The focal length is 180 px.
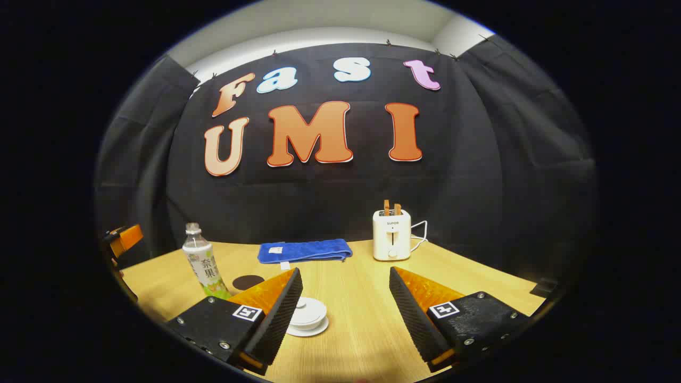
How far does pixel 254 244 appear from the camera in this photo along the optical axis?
0.74 m

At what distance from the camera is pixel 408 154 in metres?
0.77

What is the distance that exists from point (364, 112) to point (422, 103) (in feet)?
1.21

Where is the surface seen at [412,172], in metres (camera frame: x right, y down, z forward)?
(0.352, -0.131, 0.780)

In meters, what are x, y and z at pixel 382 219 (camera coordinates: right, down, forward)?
(0.138, 0.088, 0.546)

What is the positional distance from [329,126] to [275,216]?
0.53 meters

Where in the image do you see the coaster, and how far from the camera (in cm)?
(247,282), 37.3 cm

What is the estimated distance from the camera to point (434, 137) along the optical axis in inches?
30.23

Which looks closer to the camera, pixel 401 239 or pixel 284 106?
pixel 401 239

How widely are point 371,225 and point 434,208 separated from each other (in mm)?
363

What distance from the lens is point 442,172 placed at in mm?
787

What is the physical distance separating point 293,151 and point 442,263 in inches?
30.23

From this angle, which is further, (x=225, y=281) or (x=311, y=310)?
(x=225, y=281)

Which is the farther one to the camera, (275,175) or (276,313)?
(275,175)

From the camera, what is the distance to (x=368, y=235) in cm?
79.7

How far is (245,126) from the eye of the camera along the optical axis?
696 mm

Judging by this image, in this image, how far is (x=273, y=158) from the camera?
71.0 centimetres

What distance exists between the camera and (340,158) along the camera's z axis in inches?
29.24
